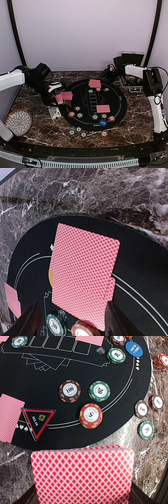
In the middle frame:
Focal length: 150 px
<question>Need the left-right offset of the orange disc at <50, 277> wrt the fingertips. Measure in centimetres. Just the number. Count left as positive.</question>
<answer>3.1</answer>
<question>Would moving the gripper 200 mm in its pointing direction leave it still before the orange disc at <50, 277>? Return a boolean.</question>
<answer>False</answer>
